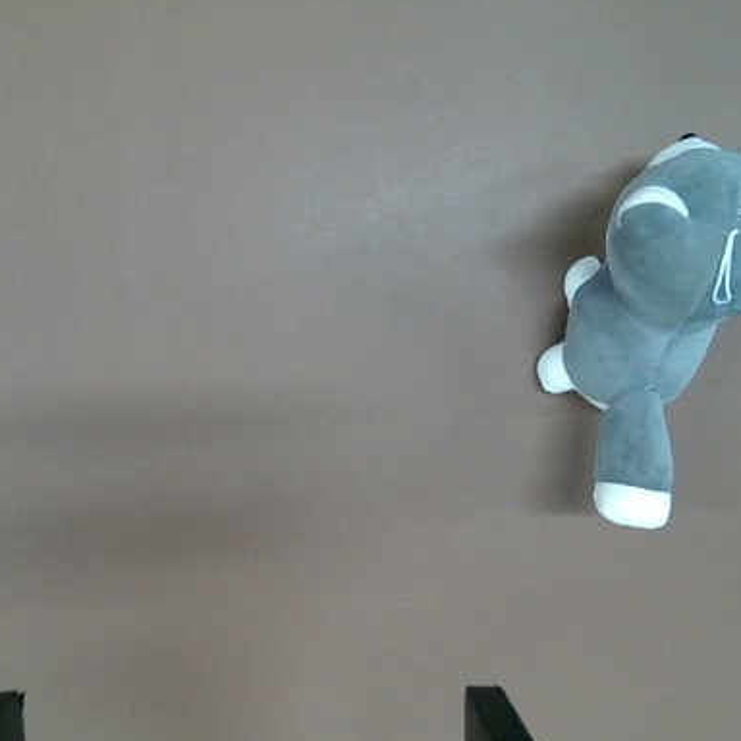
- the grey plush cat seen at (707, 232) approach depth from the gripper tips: 30.9 centimetres.
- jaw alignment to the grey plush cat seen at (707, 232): 26.8 centimetres right / 14.5 centimetres up.
